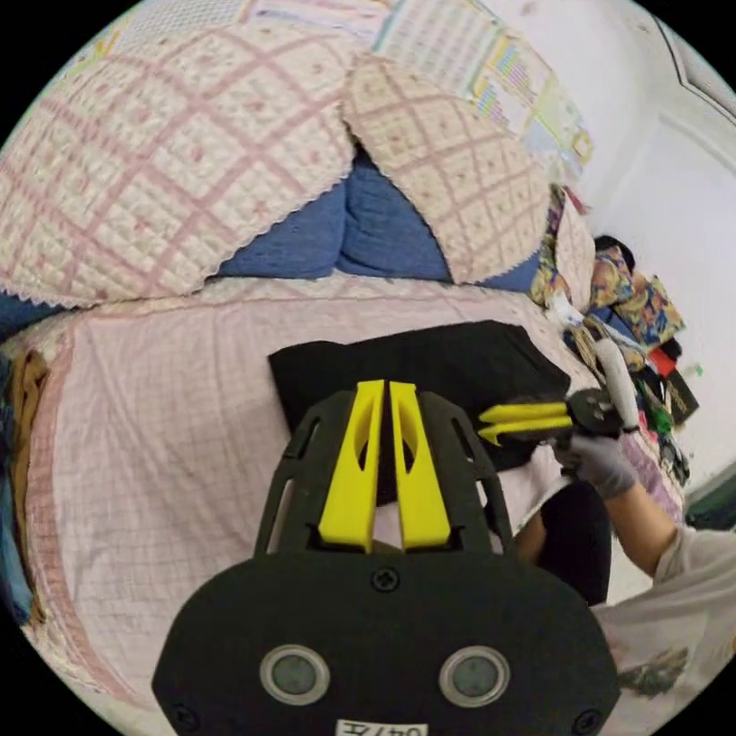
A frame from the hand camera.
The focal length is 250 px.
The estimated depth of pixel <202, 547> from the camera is 40.9 cm.
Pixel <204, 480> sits 50.8 cm from the camera.
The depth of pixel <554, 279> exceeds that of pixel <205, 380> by 120.0 cm.
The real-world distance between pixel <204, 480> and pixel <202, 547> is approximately 16.0 cm.
